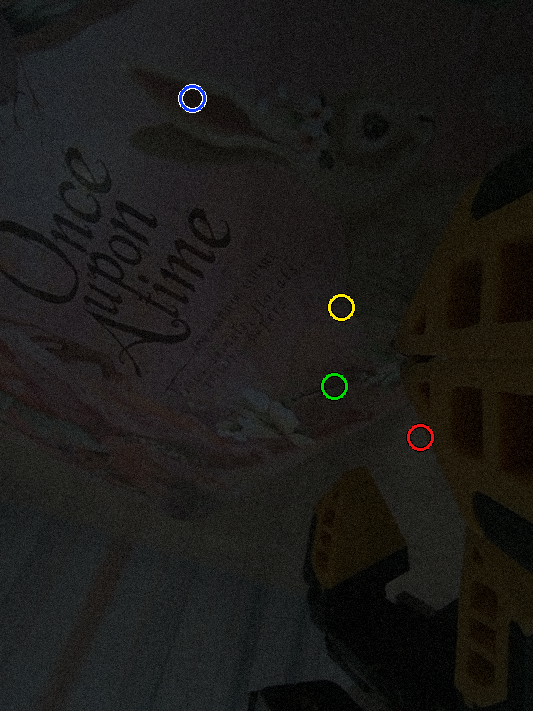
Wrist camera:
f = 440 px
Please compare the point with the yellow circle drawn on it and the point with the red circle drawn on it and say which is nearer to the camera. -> point with the yellow circle drawn on it
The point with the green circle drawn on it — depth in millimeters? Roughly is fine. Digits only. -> 129
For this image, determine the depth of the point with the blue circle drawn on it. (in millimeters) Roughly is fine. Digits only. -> 77
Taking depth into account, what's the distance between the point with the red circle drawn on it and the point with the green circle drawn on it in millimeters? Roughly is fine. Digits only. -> 176
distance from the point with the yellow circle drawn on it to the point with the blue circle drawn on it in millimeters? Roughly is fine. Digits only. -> 54
